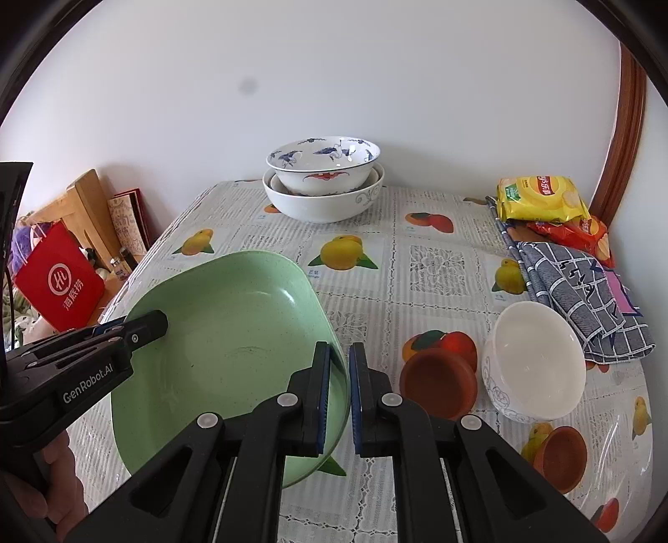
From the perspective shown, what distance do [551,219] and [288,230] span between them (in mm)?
453

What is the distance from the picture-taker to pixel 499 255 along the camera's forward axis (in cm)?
34.2

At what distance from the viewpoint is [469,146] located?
16.19 inches

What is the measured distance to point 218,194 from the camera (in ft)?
1.628

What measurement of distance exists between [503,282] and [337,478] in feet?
1.046

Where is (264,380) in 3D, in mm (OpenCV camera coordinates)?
(-45, 56, 141)

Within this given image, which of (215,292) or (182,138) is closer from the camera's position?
(215,292)

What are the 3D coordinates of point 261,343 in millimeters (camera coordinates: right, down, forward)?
(-48, 37, 152)

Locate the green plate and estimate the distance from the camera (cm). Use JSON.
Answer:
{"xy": [234, 334], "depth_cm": 15.5}

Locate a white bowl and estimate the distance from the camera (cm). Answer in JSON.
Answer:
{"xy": [539, 359], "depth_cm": 21.7}

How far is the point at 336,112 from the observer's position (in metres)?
0.412

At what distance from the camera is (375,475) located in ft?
0.562

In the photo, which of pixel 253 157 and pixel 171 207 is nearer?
pixel 253 157

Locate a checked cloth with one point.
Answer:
[585,293]

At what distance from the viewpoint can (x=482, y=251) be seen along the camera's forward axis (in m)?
0.349

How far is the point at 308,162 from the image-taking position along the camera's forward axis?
0.439 meters

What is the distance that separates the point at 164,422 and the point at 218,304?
93 millimetres

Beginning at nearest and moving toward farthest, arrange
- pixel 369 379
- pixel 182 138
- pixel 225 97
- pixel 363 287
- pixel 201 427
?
1. pixel 201 427
2. pixel 369 379
3. pixel 363 287
4. pixel 225 97
5. pixel 182 138

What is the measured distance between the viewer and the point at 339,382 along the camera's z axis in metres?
0.113

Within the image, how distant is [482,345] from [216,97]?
652 mm
